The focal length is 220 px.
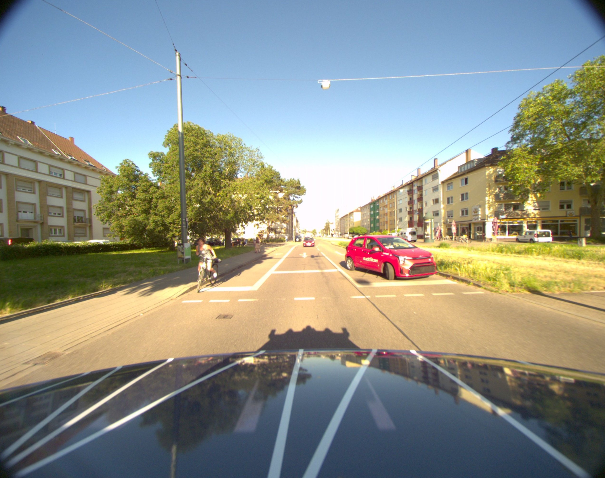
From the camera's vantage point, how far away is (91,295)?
240 inches

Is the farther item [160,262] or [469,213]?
[469,213]

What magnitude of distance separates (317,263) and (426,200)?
50.3 metres

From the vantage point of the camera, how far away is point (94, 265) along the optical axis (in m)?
13.4

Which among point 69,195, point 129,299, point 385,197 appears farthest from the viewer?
point 385,197

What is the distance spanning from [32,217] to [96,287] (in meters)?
40.5

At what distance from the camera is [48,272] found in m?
10.4

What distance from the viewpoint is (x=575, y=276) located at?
6.99 m

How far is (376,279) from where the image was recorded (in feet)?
25.3

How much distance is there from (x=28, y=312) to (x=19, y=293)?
2661 mm

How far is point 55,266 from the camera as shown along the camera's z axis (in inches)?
497

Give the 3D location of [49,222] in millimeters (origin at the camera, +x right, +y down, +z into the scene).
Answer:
(-38206, -2501, 32680)

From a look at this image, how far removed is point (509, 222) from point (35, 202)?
242 ft

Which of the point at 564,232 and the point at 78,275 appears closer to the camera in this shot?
the point at 78,275

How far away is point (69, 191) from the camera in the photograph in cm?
3577

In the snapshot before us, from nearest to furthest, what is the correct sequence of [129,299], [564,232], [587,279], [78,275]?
[129,299] → [587,279] → [78,275] → [564,232]

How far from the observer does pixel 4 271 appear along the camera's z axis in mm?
11131

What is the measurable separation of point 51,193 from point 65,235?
6609 mm

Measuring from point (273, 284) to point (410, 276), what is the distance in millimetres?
4465

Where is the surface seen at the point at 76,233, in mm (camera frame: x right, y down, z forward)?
(-38892, -934, 37365)

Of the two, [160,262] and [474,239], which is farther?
[474,239]

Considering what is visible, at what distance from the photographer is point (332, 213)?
54.3 meters

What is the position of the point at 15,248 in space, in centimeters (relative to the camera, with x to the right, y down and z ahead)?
(-2127, 73, 1600)
